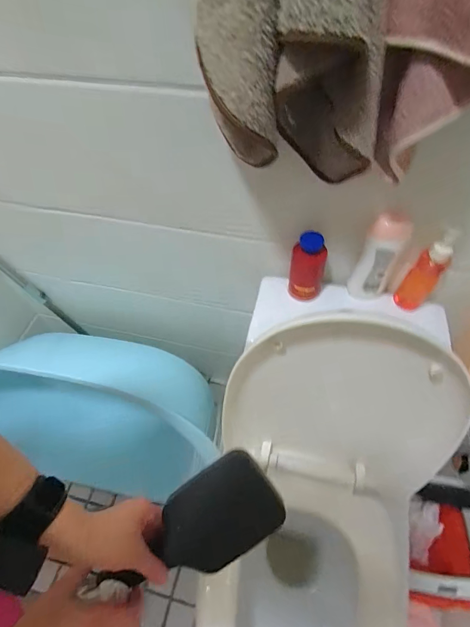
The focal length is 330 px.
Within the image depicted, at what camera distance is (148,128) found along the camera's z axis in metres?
0.49

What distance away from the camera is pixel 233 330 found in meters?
0.87

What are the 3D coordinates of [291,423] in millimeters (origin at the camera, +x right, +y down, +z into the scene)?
(114, 220, 664)

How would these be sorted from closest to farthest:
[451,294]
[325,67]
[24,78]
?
1. [325,67]
2. [24,78]
3. [451,294]

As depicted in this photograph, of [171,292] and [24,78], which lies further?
[171,292]

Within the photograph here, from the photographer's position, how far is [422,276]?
1.878 ft

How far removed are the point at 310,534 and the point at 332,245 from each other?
71.0 centimetres

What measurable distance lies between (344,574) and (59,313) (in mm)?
1041

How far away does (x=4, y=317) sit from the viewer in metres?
1.16

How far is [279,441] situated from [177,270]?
424mm

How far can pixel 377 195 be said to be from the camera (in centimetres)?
48.4

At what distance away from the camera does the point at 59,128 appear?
0.52m

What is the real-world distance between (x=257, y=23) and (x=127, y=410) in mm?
1023

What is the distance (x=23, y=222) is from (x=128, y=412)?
618 millimetres

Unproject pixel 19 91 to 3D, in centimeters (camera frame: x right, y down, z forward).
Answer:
(-31.6, -32.6, 48.7)

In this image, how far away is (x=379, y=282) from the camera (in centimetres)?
56.3

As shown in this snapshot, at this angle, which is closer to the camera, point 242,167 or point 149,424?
point 242,167

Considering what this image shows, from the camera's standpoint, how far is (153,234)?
2.205 feet

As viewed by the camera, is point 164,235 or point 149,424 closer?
point 164,235

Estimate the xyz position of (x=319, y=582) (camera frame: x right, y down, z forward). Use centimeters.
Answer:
(18.8, 59.8, 73.8)

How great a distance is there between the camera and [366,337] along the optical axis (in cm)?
42.9

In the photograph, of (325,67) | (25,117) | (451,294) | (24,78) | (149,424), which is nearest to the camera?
(325,67)

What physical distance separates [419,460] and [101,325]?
93.0cm
